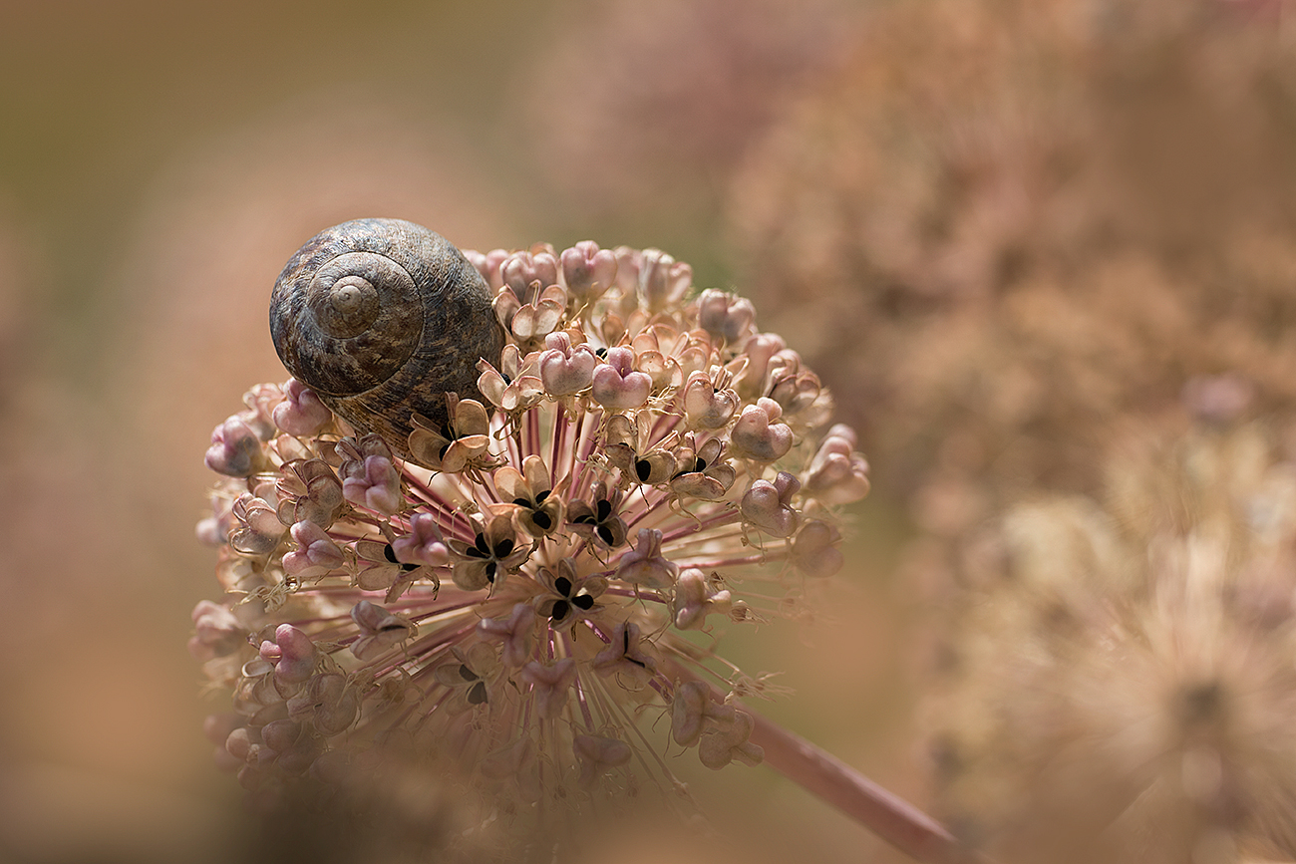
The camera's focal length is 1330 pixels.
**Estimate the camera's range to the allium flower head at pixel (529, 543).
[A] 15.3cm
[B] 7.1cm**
[A] 15.3cm

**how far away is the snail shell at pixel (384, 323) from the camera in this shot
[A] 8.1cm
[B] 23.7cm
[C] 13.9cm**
[C] 13.9cm

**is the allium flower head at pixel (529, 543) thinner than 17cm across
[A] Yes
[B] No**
[A] Yes

